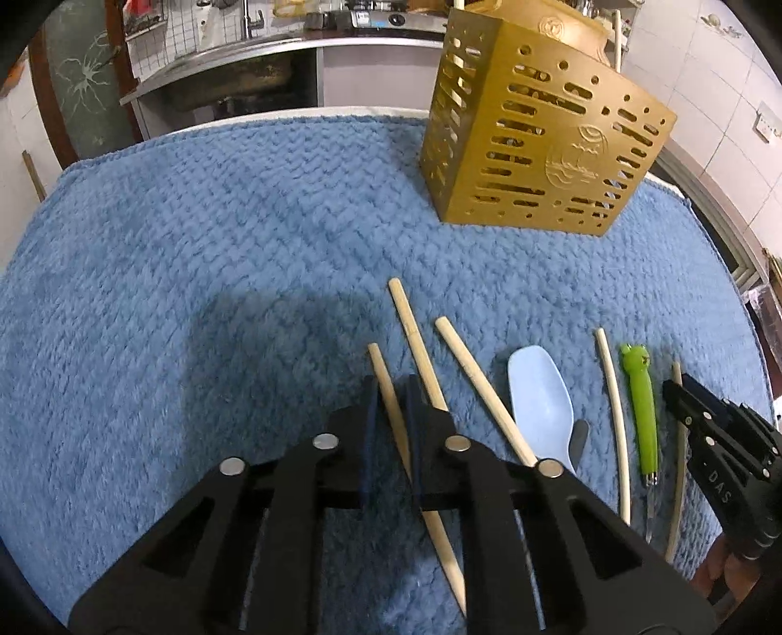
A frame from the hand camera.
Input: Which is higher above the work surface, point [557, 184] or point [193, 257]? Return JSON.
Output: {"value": "point [557, 184]"}
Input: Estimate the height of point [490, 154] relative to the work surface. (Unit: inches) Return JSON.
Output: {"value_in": 2.1}
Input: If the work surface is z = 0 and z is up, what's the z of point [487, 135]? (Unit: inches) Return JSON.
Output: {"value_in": 2.5}
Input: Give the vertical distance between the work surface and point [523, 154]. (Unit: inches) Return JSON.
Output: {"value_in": 2.2}
